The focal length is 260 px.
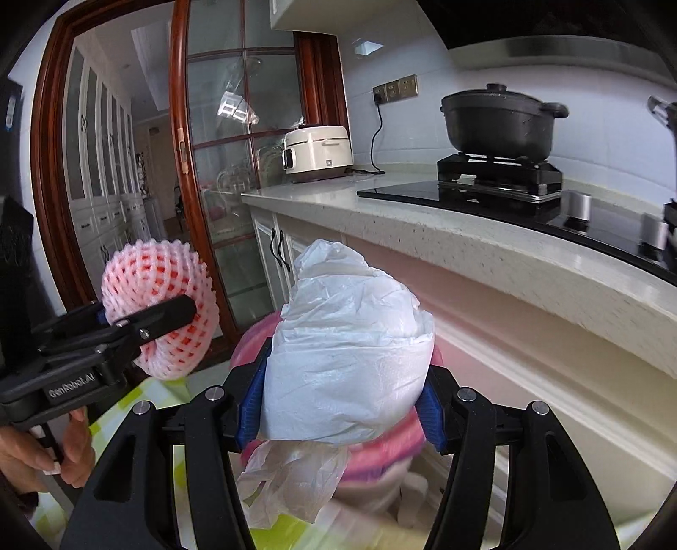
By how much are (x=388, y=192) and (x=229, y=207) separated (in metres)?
1.013

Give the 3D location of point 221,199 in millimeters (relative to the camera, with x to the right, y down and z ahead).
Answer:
(-576, -388, 1126)

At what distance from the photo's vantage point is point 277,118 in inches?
44.37

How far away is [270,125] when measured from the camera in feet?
3.681

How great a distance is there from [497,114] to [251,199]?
0.803 meters

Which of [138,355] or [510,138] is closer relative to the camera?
[138,355]

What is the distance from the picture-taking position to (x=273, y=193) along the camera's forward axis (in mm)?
745

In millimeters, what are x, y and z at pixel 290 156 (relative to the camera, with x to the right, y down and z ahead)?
(-200, -494, 954)

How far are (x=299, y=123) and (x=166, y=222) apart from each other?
14.880 feet

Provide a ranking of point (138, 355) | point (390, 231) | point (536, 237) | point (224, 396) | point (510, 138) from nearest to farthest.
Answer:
1. point (224, 396)
2. point (138, 355)
3. point (536, 237)
4. point (390, 231)
5. point (510, 138)

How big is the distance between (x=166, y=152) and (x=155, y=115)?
0.823 meters

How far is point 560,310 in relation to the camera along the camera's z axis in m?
0.138

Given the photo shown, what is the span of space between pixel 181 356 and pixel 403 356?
0.137 meters

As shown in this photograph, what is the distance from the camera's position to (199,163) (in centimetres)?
100.5

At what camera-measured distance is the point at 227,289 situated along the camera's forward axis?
50.19 inches

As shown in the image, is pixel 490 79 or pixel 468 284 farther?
pixel 490 79

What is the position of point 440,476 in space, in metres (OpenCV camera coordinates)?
(0.181, 0.356, 0.347)

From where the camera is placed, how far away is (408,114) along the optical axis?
0.846 meters

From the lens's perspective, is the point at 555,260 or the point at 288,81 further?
the point at 288,81

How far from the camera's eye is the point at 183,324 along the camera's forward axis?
0.130 m

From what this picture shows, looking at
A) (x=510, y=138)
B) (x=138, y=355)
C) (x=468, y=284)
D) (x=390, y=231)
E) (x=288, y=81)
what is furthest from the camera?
(x=288, y=81)

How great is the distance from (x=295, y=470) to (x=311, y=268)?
0.093 metres

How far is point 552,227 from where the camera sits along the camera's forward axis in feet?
0.602
